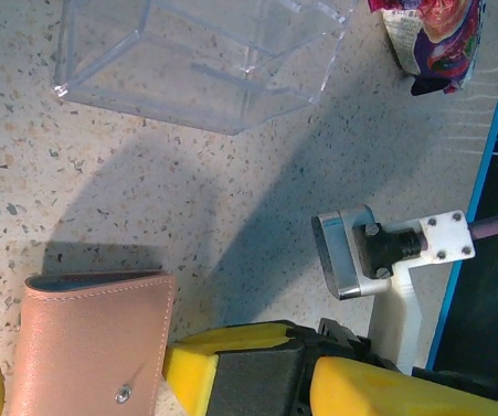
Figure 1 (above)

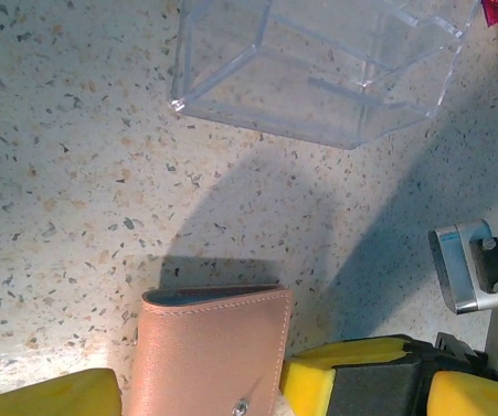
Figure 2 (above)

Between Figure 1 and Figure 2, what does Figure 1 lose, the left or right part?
Left.

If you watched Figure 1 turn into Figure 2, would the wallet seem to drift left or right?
Right.

